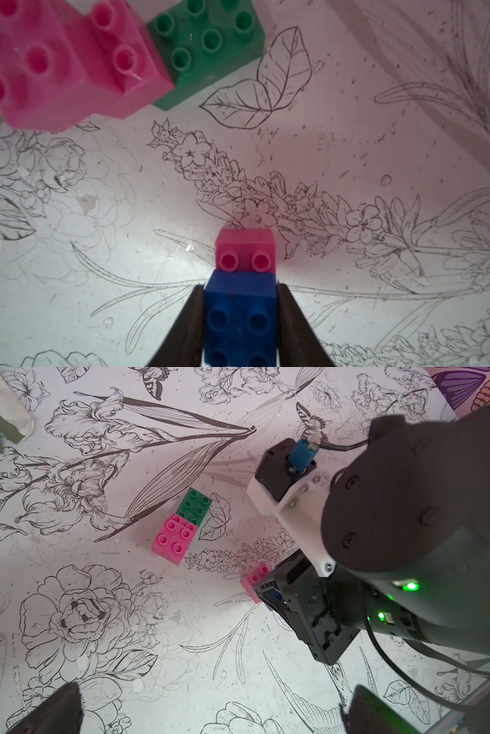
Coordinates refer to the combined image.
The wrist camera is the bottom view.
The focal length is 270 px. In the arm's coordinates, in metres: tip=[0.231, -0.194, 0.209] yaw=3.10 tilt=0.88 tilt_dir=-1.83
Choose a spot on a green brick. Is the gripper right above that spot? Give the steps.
Green brick: pixel (195, 505)
Spot straight below the gripper: (167, 676)
Error right in the picture ≈ 0.019 m
Error up in the picture ≈ 0.173 m
Picture right, in the arm's axes = (cos(yaw), sin(yaw)) = (cos(3.10), sin(3.10)) = (-0.999, 0.042)
Picture up, in the arm's axes = (-sin(yaw), cos(yaw)) = (-0.042, -0.999)
Move = error right × picture right + error up × picture up = 0.019 × (-0.999, 0.042) + 0.173 × (-0.042, -0.999) = (-0.026, -0.172) m
Target = tip + move = (0.231, -0.194) + (-0.026, -0.172) = (0.205, -0.366) m
Length of the move = √((-0.026)² + (-0.172)²) = 0.174 m
Lined up (within 0.02 m)? 0.174 ≥ 0.02, so no
